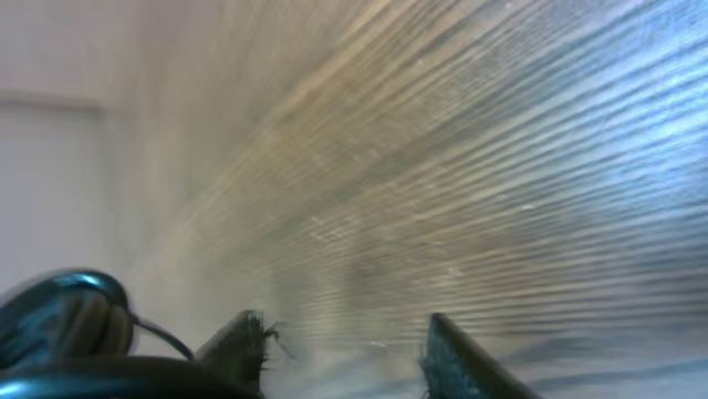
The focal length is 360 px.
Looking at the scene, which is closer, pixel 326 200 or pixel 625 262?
pixel 625 262

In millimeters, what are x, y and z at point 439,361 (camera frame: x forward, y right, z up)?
(83, 21, -38)

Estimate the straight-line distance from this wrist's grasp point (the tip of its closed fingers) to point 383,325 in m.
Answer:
0.102

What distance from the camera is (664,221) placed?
0.102 m

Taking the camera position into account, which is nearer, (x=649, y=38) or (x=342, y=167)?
(x=649, y=38)

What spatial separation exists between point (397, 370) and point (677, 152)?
149 mm

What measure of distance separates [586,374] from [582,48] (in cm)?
10.7

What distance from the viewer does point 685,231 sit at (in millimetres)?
99

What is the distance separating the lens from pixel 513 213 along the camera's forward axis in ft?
0.438

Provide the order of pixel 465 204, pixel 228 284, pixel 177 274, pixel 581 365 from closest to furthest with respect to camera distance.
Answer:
pixel 581 365 → pixel 465 204 → pixel 228 284 → pixel 177 274

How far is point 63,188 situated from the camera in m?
0.769

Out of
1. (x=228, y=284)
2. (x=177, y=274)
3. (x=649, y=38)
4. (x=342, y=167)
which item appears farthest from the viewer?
(x=177, y=274)

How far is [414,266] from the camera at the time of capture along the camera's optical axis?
0.171 meters

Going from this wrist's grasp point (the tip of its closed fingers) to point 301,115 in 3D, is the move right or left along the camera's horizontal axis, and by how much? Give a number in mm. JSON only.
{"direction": "left", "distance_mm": 31}

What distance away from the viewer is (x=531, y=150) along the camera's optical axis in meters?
0.127

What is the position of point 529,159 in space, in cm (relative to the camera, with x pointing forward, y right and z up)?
(12.8, 6.4, 1.4)

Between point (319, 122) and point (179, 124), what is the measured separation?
0.262m

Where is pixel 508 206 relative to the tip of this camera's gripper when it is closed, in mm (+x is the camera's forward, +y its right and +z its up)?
(40, 60, 31)

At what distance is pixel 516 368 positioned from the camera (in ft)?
0.453

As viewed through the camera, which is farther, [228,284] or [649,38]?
[228,284]

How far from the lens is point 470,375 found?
0.064 metres

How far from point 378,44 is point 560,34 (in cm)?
8.3

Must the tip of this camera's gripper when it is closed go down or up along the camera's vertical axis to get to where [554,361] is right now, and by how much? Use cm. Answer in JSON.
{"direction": "down", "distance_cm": 2.4}

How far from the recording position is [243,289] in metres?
0.317

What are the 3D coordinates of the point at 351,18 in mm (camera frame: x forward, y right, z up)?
(188, 0, 94)

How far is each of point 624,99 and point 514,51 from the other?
3.9cm

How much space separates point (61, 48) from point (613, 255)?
852mm
